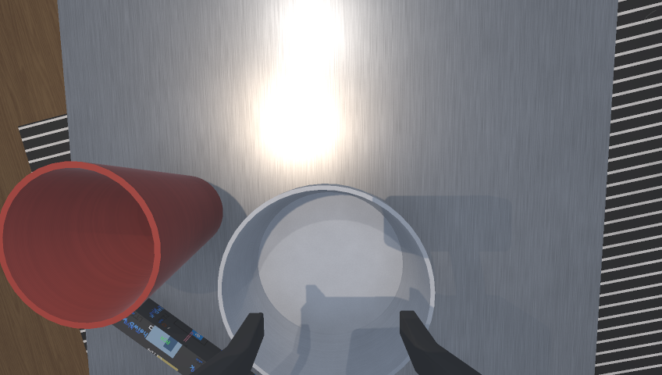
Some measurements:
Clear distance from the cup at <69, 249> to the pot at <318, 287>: 0.019 metres
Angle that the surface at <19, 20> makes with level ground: 0 degrees
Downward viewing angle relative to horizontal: 84 degrees
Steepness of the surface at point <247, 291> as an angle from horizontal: 80 degrees
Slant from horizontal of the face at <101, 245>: 83 degrees
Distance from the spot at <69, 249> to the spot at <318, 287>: 0.160 metres
